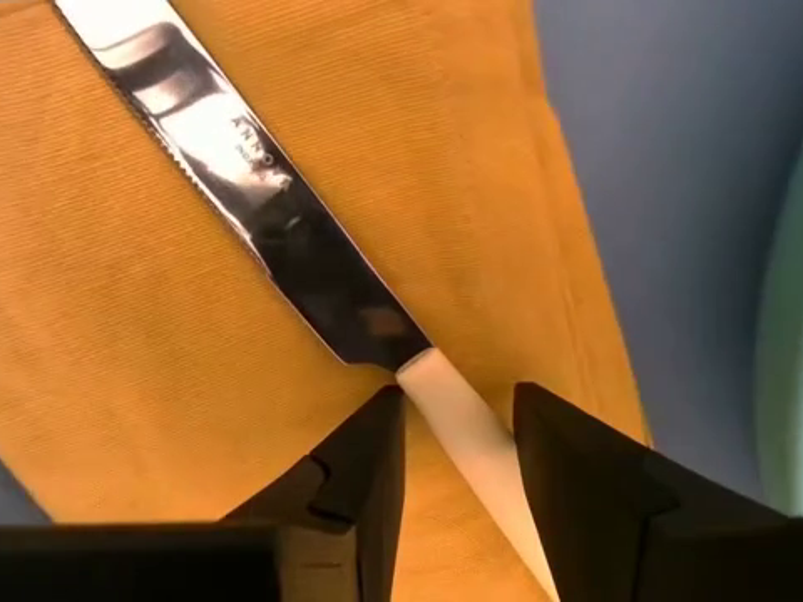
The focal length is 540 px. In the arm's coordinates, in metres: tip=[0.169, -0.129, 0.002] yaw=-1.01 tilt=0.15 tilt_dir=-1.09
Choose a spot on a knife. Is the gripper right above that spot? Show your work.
Knife: pixel (266, 199)
Spot straight below the gripper: (454, 401)
Gap right in the image ≈ -0.035 m
Gap up in the image ≈ 0.041 m
Image right, in the arm's axes = (cos(yaw), sin(yaw)) = (cos(-1.01), sin(-1.01)) = (0.532, -0.847)
Image up, in the arm's axes = (-sin(yaw), cos(yaw)) = (0.847, 0.532)
Move = gap right · image right + gap up · image up = -0.035 · (0.532, -0.847) + 0.041 · (0.847, 0.532) = (0.016, 0.051) m
New position = tip + move = (0.169, -0.129) + (0.016, 0.051) = (0.185, -0.078) m
Distance to move = √(0.016² + 0.051²) = 0.053 m
Lined up (within 0.02 m)? 0.053 ≥ 0.02, so no
